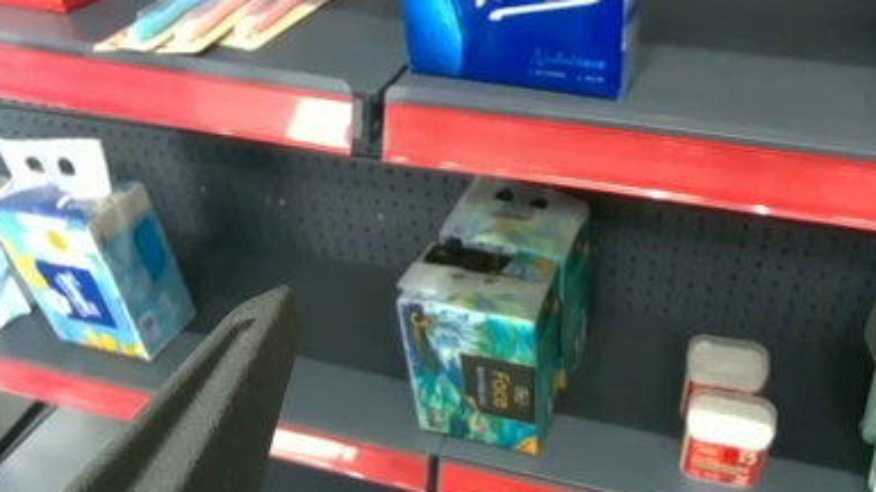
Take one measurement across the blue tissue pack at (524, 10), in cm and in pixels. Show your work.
True span ~ 15.8 cm
Edges: (403, 10), (638, 10)
Apparent span = 638 - 403 = 235 px
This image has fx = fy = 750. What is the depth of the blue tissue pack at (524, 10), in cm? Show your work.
Depth = focal length * true span / apparent span = 750 * 15.8 / 235 = 50.4 cm
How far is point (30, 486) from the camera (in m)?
1.103
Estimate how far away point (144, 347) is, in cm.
81.6
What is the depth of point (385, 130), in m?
0.508
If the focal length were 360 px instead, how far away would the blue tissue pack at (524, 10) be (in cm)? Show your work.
Depth = focal length * true span / apparent span = 360 * 15.8 / 235 = 24.2 cm
